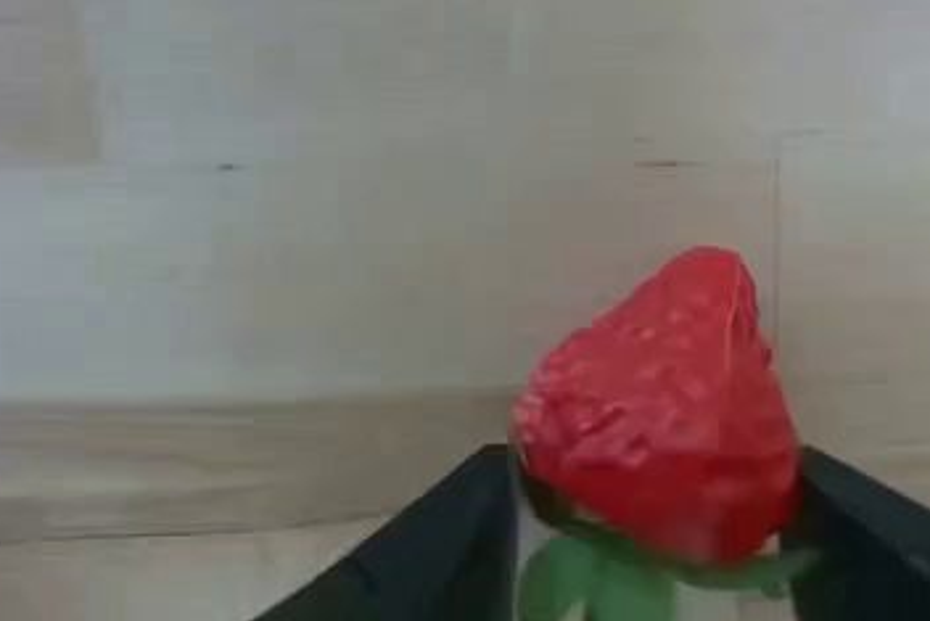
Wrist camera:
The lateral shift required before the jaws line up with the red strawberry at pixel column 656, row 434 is 3 millimetres to the left.
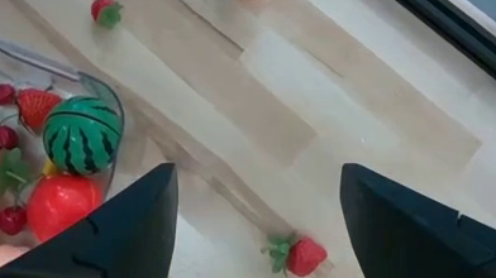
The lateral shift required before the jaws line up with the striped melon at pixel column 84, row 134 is 119 millimetres to the left.
